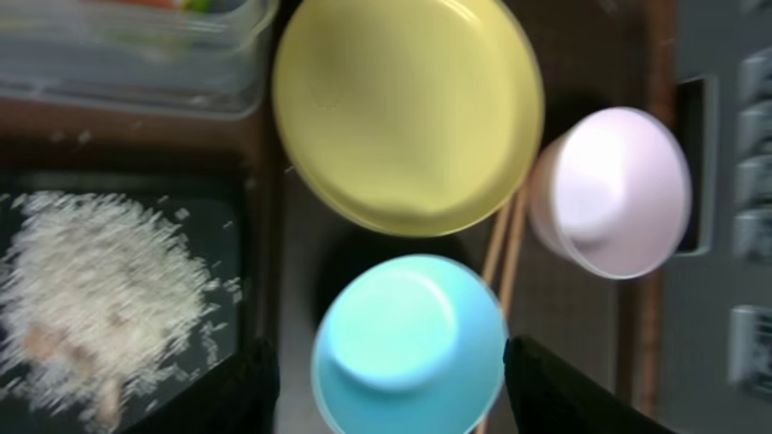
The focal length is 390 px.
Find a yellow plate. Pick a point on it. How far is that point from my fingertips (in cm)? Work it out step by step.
Where the fingertips would meet: pixel (385, 356), depth ≈ 9.5 cm
Yellow plate: pixel (408, 104), depth ≈ 27.6 cm
Forward = object depth - fingertip depth = 27.6 - 9.5 = 18.1 cm
Right of the fingertips ≈ 1.4 cm
Down from the fingertips ≈ -11.3 cm
Straight-line distance = √(forward² + right² + down²) = √(18.1² + 1.4² + (-11.3)²) = 21.4 cm
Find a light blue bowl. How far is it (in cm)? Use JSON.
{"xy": [408, 365], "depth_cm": 27.5}
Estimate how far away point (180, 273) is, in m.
0.233
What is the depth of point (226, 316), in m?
0.243
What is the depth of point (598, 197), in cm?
32.0
